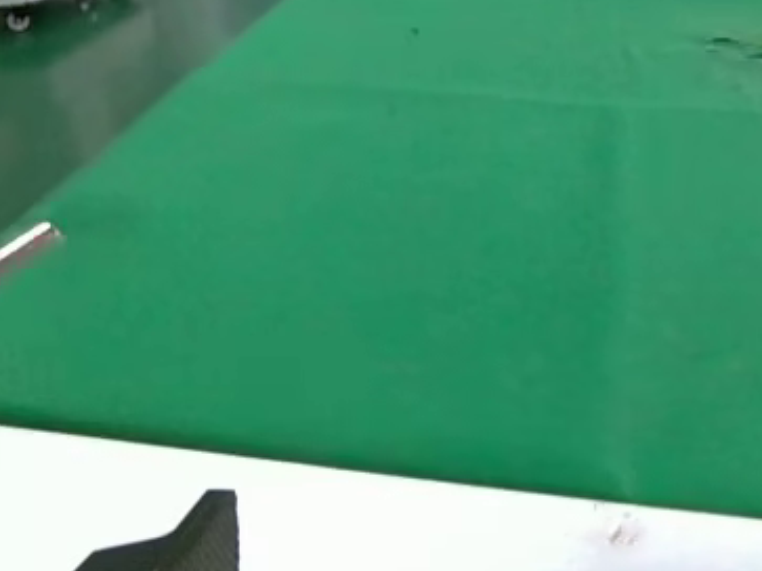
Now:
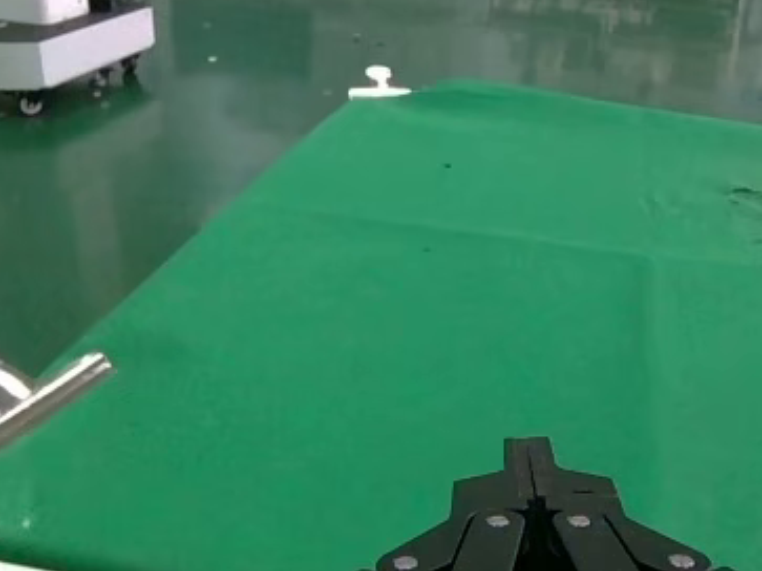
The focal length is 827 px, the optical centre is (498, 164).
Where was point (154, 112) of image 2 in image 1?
[145, 22]
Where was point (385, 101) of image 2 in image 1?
out of view
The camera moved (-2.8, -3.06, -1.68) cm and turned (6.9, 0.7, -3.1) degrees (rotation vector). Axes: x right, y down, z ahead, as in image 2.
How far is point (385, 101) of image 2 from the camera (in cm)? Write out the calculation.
Same point in image 1: out of view, so can't triangulate
Depth by eye ≈ 79.7 cm
